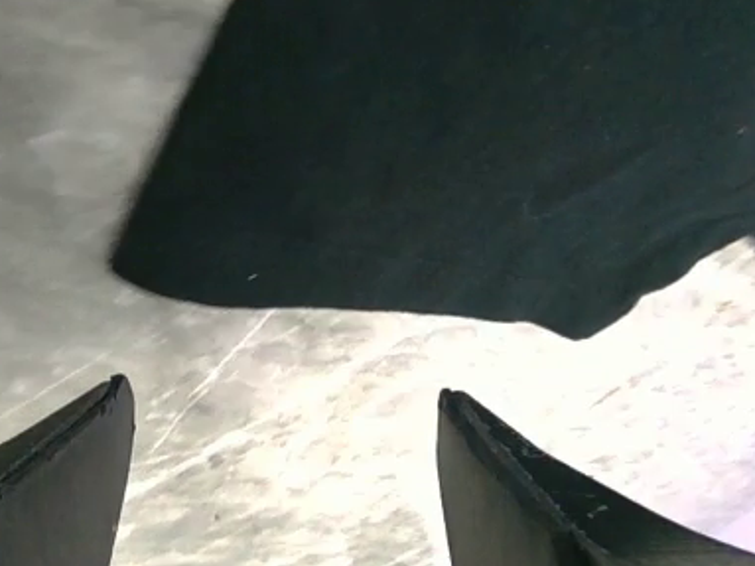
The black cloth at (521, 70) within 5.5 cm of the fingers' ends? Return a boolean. False
